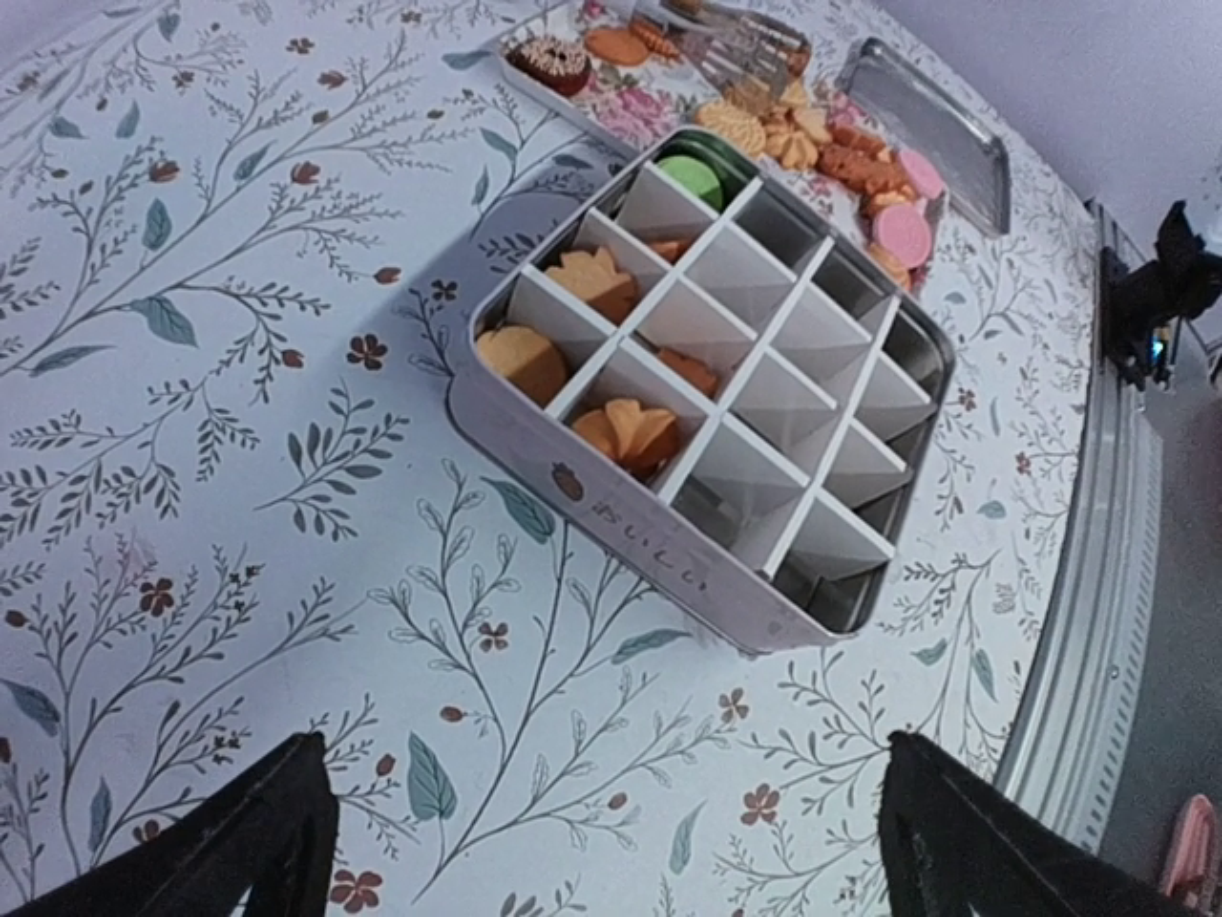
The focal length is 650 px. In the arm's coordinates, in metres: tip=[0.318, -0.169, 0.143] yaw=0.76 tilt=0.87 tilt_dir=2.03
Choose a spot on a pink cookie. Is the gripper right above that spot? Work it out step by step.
Pink cookie: at (902, 230)
Where the gripper would land: (478, 728)
Error right in the picture ~ 0.247 m
Error up in the picture ~ 0.284 m
Picture right, in the arm's axes = (cos(yaw), sin(yaw)) = (cos(0.76), sin(0.76)) = (0.725, 0.689)
Picture up, in the arm's axes = (-sin(yaw), cos(yaw)) = (-0.689, 0.725)
Move = error right * picture right + error up * picture up = 0.247 * (0.725, 0.689) + 0.284 * (-0.689, 0.725) = (-0.017, 0.376) m
New position = tip + move = (0.318, -0.169) + (-0.017, 0.376) = (0.301, 0.207) m
Distance to move = sqrt((-0.017)**2 + 0.376**2) = 0.376 m
Lined up (within 0.02 m)? 0.376 >= 0.02, so no
